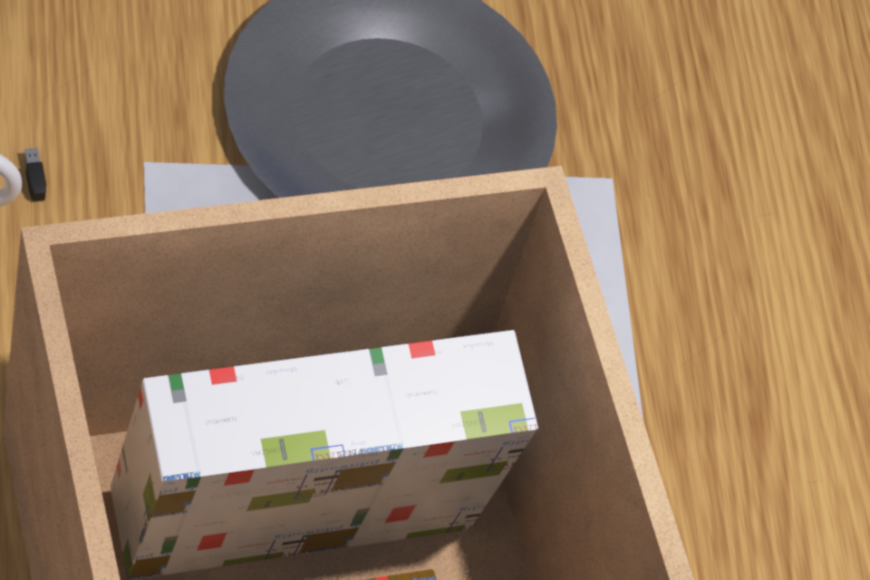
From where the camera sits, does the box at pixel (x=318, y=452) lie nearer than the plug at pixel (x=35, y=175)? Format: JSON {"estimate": true}
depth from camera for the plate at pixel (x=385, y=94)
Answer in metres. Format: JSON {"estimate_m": 1.86}
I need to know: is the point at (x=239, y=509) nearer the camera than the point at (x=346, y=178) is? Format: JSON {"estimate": true}
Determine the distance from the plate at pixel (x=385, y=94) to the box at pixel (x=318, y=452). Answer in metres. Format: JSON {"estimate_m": 0.40}
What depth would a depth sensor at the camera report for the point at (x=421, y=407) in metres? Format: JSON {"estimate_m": 1.54}
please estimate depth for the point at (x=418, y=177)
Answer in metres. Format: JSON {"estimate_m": 1.83}
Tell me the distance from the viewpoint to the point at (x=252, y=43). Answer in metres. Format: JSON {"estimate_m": 1.85}
